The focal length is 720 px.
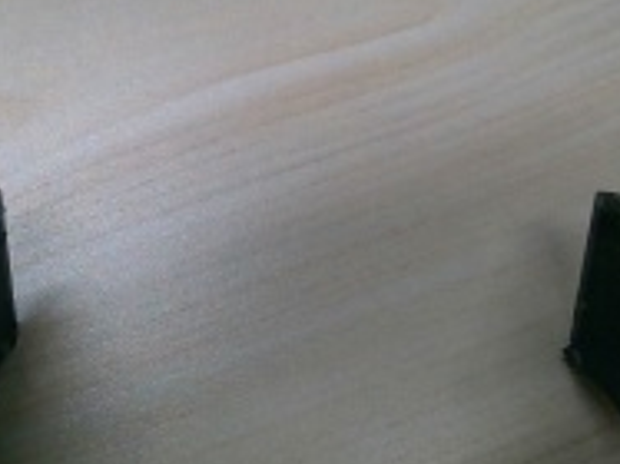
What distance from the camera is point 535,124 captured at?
12.8 centimetres

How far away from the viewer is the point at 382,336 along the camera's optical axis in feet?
0.358

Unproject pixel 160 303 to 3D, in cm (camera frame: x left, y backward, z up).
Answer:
(2.3, -10.8, -1.1)

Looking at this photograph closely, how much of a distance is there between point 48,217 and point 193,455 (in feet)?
0.145

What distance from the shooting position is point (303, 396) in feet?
0.342

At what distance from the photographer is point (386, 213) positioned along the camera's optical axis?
4.65 inches

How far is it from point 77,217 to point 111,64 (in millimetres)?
31

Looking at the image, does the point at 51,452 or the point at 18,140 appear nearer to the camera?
the point at 51,452

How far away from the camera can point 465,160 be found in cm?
12.4

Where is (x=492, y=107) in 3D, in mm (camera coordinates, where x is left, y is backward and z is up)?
(-31, -129, 22)

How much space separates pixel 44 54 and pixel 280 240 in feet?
0.184

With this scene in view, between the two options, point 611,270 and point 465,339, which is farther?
point 465,339

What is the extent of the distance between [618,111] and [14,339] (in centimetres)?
10.7

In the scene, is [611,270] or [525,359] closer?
[611,270]

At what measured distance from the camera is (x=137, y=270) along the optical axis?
110 millimetres

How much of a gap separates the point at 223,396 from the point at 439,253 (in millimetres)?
40

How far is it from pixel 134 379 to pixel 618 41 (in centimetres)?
10.6

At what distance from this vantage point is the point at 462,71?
0.432 ft

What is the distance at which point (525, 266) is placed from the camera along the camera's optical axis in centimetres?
11.6

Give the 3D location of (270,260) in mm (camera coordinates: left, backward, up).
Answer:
(7, -113, -4)

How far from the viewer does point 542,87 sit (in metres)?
0.132
